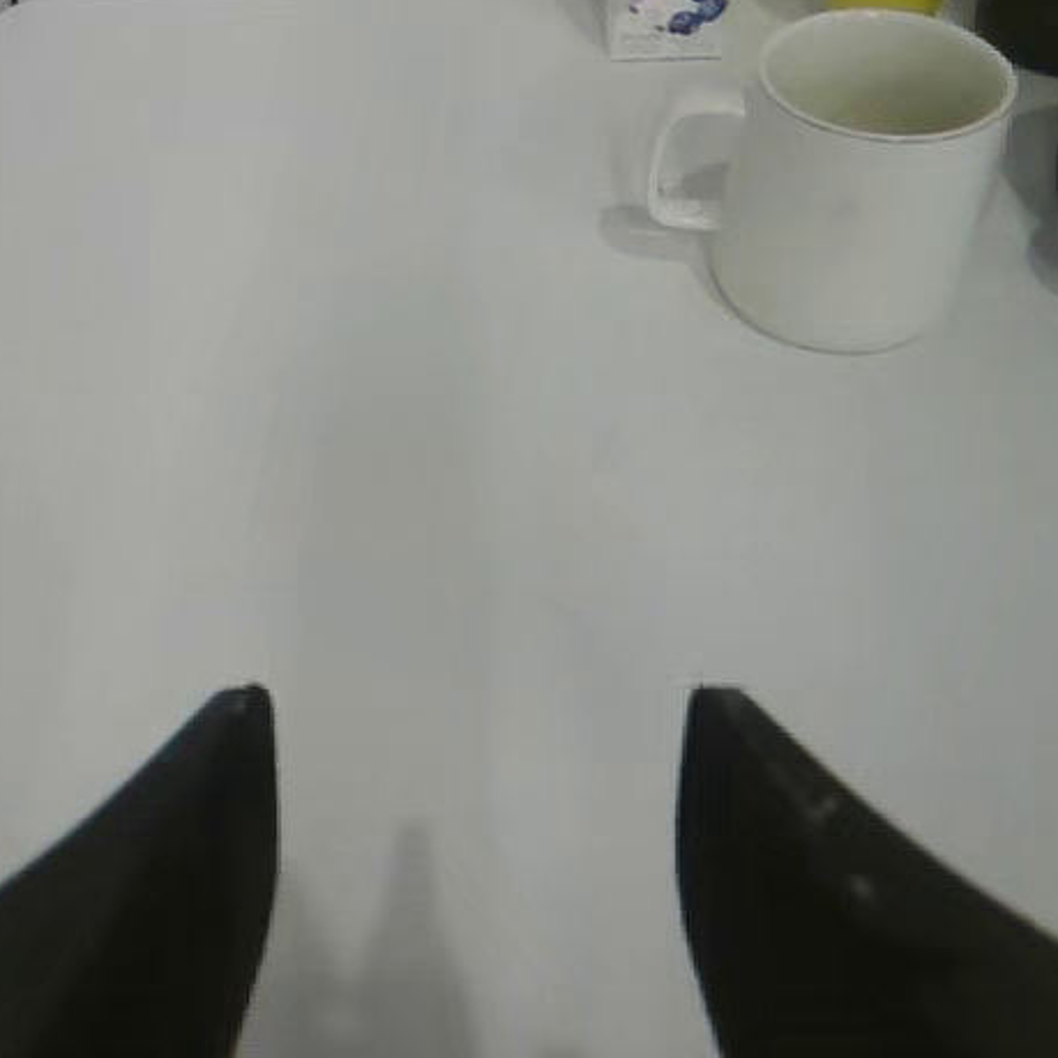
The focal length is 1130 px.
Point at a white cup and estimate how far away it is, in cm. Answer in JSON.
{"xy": [877, 111], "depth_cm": 40.8}
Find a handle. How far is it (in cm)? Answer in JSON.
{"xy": [713, 100], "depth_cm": 42.3}
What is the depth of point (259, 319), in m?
0.430
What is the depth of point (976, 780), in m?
0.294
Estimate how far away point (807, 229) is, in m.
0.365
